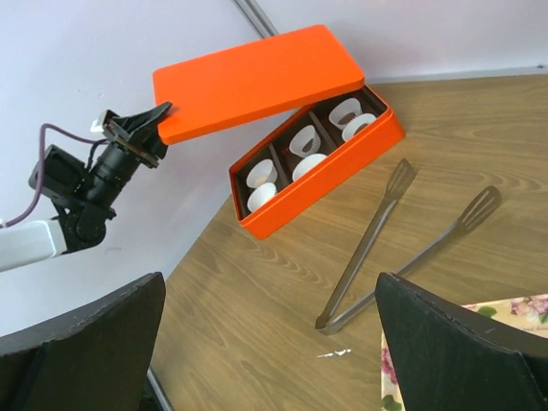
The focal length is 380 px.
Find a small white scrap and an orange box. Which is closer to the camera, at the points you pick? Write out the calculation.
Small white scrap: at (345, 350), depth ≈ 47.1 cm
Orange box: at (232, 86), depth ≈ 59.5 cm
Depths: 47.1 < 59.5
Closer to the camera: small white scrap
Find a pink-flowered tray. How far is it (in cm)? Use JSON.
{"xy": [544, 316], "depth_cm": 35.2}
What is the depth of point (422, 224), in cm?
50.1
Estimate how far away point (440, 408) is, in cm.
9.8
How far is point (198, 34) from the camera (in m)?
0.799
